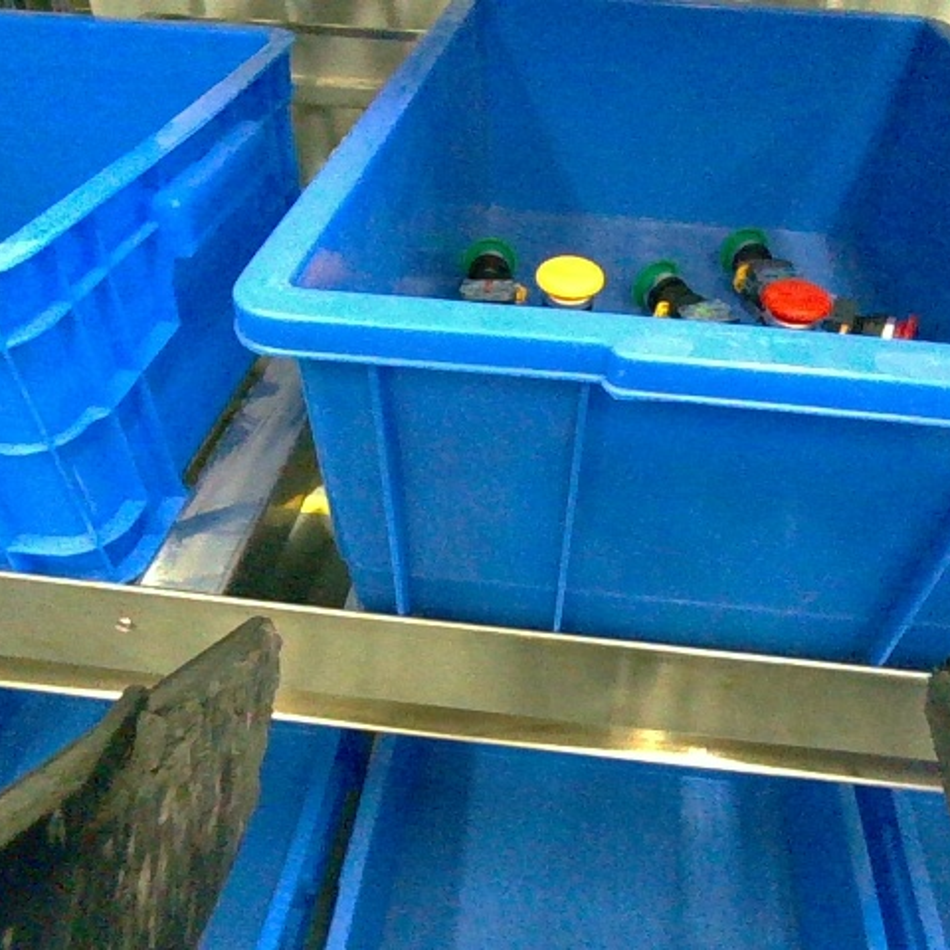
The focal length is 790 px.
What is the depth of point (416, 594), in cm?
33.0
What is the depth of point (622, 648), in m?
0.292
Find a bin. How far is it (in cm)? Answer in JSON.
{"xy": [612, 470], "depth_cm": 26.7}
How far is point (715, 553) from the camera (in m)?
0.293
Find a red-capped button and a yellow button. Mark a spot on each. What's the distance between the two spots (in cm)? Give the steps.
Red-capped button: pixel (796, 301), depth ≈ 53.1 cm
Yellow button: pixel (572, 278), depth ≈ 52.4 cm
Difference in the image plane ≈ 15.2 cm
Depth difference = 53.1 - 52.4 = 0.7 cm
Straight-line distance = sqrt(difference in the image plane^2 + depth difference^2) = sqrt(15.2^2 + 0.7^2) = 15.2 cm
